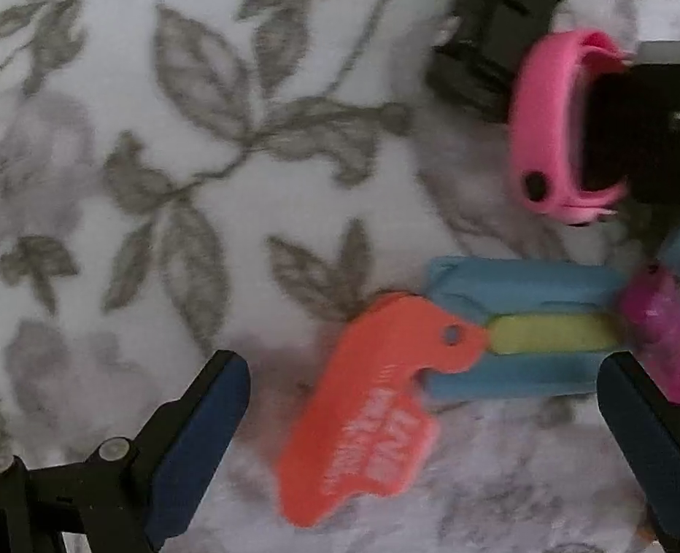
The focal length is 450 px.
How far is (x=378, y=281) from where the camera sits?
0.15 meters

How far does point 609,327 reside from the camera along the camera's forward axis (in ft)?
0.42

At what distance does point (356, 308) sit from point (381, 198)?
0.04m

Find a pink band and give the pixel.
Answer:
[550,125]

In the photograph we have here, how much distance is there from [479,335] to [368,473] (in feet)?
0.17

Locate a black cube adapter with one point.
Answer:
(670,125)

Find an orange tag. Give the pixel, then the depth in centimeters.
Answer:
(364,424), 12.2 centimeters

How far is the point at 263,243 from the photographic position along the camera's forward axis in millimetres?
146

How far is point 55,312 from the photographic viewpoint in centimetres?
14.6

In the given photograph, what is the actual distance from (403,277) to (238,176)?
0.213 ft

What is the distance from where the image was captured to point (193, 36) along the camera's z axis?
14.4 centimetres

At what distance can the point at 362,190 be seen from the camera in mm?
146

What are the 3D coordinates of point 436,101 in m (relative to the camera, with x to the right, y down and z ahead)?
(0.033, -0.061, 0.145)

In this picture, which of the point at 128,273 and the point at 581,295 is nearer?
the point at 581,295

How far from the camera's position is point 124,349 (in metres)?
0.15

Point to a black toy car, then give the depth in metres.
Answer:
[495, 12], 0.119 metres

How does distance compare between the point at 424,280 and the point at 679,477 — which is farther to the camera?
the point at 424,280

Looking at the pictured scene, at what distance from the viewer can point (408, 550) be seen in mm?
148

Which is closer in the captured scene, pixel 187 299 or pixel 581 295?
pixel 581 295

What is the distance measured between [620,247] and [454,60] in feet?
0.31

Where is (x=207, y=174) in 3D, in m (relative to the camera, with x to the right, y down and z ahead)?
(-0.046, -0.033, 0.146)
